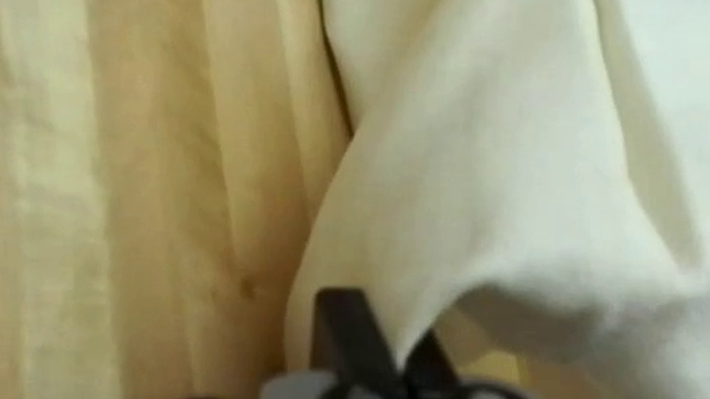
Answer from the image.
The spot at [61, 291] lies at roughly 151 millimetres from the camera.
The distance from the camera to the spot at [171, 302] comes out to 185 millimetres.
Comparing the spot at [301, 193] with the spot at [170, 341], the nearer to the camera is the spot at [170, 341].
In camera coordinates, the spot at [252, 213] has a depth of 236 millimetres.
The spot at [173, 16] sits 221 millimetres from the camera.
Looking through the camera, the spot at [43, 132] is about 158 millimetres away.
